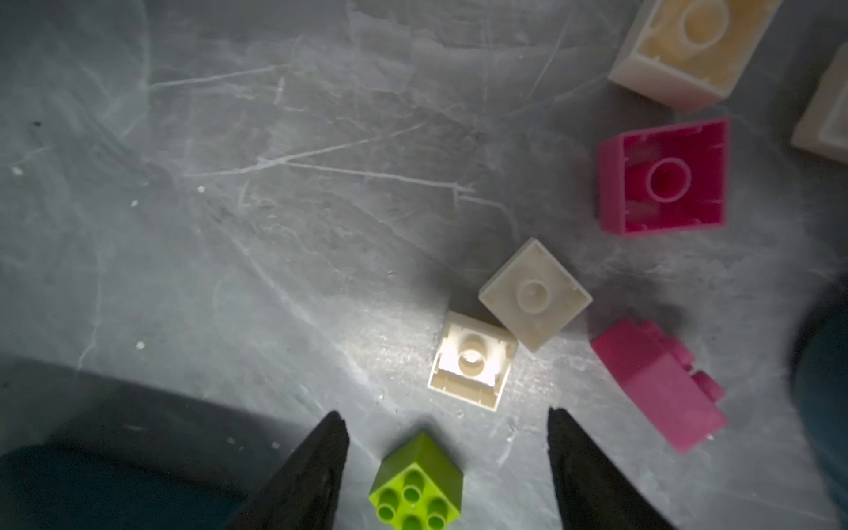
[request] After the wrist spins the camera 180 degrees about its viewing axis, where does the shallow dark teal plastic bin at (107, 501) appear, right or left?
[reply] right
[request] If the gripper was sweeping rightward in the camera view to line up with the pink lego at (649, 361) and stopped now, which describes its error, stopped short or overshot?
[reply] stopped short
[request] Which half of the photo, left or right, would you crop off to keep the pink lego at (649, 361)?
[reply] left
